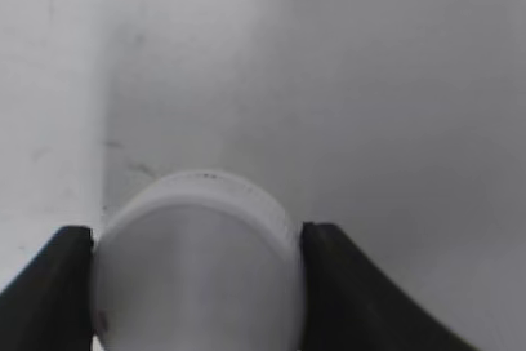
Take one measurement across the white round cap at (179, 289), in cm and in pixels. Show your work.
Real size ≈ 3.6 cm
Endpoints: (92, 289), (303, 289)
Apparent size = 303 - 92 = 211 px
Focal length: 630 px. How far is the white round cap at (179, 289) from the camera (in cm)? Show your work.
Distance from the camera = focal length * real size / apparent size = 630 * 3.6 / 211 = 10.7 cm
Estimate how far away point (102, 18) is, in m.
0.120
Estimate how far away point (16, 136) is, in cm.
12.8
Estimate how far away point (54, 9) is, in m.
0.121
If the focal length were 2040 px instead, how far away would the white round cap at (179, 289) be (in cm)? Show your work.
Distance from the camera = focal length * real size / apparent size = 2040 * 3.6 / 211 = 34.8 cm
